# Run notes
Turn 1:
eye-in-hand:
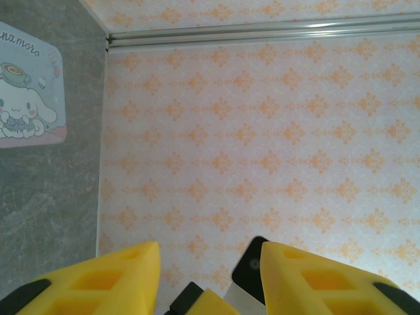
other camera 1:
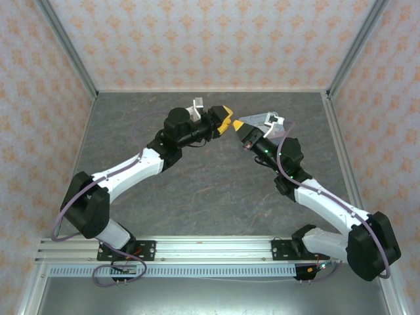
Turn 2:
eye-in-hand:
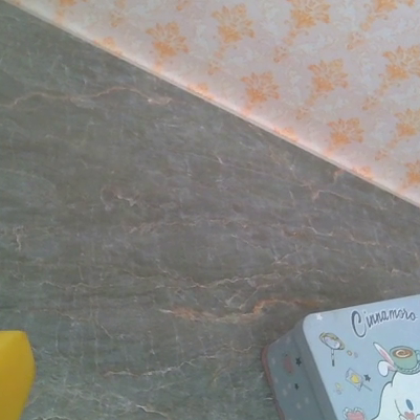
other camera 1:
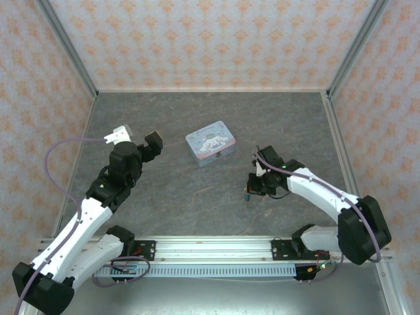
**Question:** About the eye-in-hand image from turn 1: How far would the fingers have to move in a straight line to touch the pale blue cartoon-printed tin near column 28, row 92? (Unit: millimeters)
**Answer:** 311 millimetres.

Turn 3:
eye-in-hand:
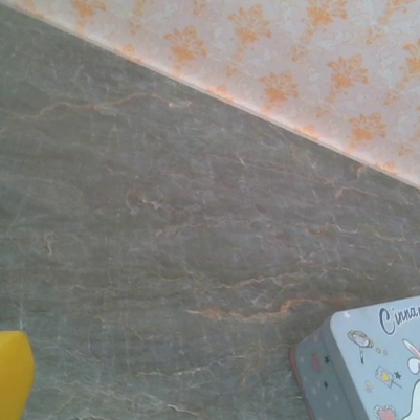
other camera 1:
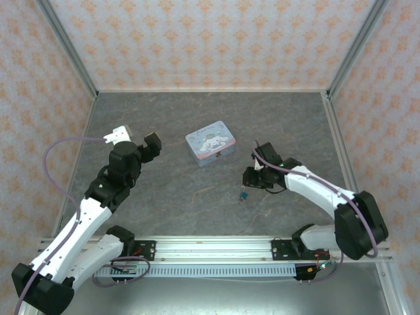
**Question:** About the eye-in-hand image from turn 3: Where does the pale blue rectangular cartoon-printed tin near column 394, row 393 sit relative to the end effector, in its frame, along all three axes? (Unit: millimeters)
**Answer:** Right: 116 millimetres; down: 187 millimetres; forward: 141 millimetres.

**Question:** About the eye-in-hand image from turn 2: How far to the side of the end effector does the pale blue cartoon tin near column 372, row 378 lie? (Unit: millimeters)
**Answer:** Right: 105 millimetres.

